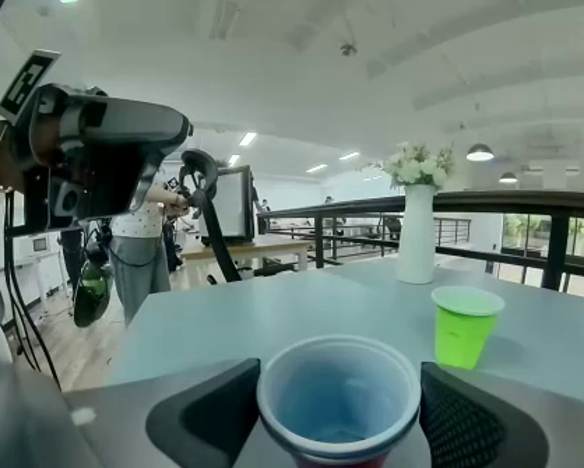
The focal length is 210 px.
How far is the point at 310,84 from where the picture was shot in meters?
3.204

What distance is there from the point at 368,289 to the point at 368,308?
0.311 feet

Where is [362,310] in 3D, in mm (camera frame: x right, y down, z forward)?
(119, 133, 335)

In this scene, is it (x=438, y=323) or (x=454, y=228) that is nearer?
(x=438, y=323)

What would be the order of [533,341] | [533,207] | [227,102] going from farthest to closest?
[227,102] > [533,207] > [533,341]

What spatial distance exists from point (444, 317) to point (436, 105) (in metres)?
5.539

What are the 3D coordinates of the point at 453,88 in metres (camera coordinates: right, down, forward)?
(2.980, -3.063, 3.078)

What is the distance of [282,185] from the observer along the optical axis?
6.106 metres

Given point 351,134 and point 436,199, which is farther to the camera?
point 351,134

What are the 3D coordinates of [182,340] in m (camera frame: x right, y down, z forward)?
(-0.169, 0.150, 0.285)

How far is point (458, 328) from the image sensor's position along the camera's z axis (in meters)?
0.141

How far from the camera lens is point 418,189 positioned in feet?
1.424

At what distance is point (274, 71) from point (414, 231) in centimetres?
357.8

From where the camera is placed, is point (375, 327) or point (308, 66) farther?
point (308, 66)

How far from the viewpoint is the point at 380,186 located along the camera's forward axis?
5121mm

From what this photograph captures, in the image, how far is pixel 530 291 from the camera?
289 millimetres

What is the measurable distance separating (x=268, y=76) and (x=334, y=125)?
134.9cm

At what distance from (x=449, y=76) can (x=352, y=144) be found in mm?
2328

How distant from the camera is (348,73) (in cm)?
332.8

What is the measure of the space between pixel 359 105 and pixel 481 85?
8.085 feet

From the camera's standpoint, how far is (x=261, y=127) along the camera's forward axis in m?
3.112

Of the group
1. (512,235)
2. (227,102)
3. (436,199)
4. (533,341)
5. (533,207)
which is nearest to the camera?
(533,341)

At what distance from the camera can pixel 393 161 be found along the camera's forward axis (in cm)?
45.2
